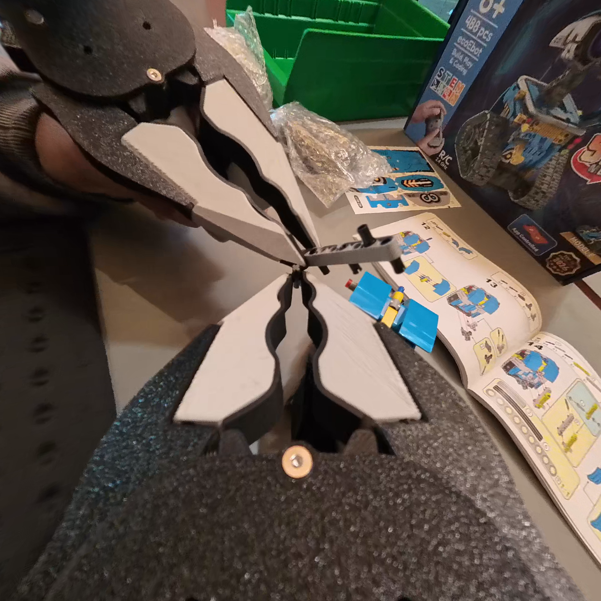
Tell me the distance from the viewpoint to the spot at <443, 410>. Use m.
I'd estimate 0.065 meters.
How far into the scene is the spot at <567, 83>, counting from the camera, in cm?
Maybe 24.4 centimeters.
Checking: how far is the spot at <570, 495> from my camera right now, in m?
Depth: 0.191 meters.
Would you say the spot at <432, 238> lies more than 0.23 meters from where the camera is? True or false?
True
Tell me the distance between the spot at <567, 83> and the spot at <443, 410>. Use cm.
37.1 centimeters or so.
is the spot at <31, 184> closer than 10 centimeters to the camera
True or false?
False
